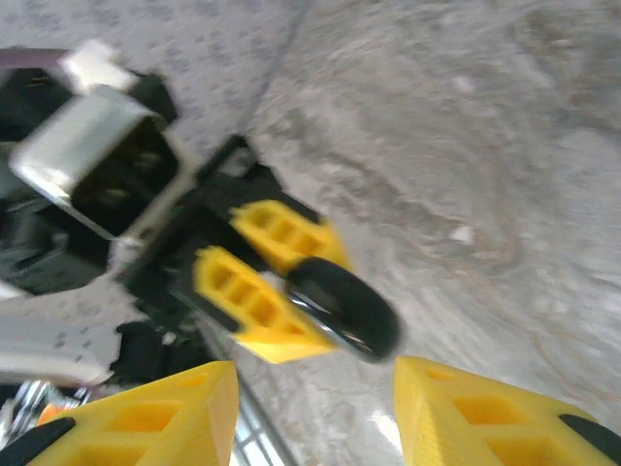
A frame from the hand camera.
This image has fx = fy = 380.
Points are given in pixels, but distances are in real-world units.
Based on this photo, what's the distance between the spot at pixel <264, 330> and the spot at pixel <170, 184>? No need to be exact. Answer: My estimate is 71 millimetres.
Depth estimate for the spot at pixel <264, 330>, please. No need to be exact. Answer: Roughly 147 millimetres from the viewpoint.
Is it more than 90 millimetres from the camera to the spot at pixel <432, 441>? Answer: No.
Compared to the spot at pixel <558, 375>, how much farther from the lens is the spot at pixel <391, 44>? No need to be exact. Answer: About 257 millimetres further away.
